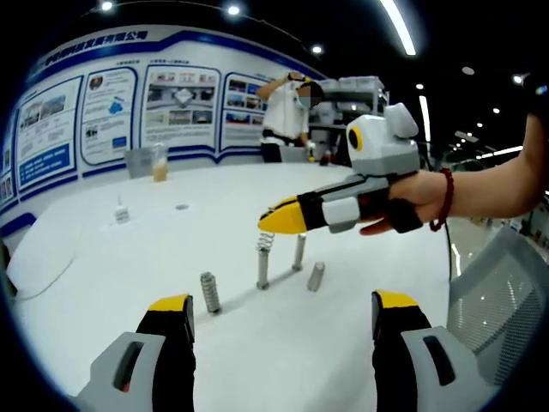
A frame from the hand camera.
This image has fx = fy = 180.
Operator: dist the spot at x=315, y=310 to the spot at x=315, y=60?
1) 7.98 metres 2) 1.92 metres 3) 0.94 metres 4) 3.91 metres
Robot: 4
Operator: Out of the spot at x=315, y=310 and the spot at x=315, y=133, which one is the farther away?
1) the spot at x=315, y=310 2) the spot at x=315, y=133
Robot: 2
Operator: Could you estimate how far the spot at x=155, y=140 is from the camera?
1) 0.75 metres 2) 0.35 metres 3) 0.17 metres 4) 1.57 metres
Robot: 4
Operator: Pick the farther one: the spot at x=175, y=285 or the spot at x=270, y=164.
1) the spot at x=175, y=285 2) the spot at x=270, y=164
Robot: 2
